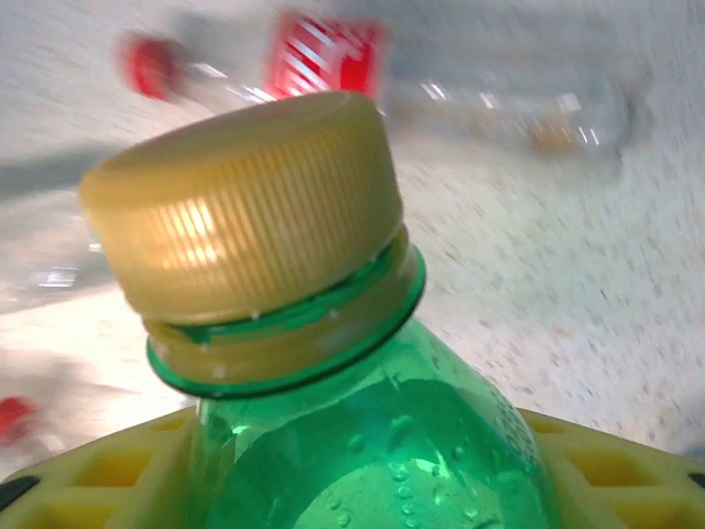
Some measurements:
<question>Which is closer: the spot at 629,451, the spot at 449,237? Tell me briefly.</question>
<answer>The spot at 629,451 is closest.</answer>
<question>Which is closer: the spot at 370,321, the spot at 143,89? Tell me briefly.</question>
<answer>The spot at 370,321 is closest.</answer>
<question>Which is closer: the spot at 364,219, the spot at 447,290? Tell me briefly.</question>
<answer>The spot at 364,219 is closest.</answer>
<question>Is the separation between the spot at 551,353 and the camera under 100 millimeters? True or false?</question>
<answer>false</answer>
